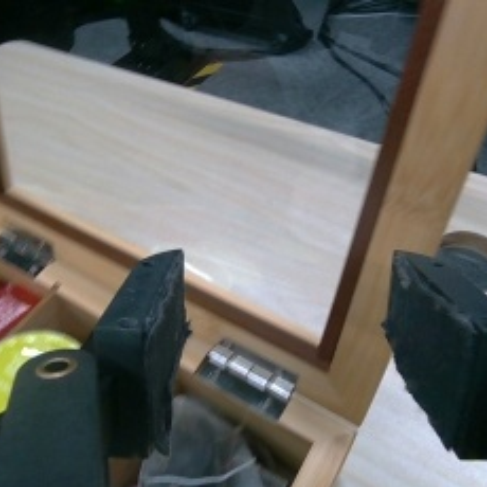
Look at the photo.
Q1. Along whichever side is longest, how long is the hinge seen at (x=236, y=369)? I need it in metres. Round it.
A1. roughly 0.04 meters

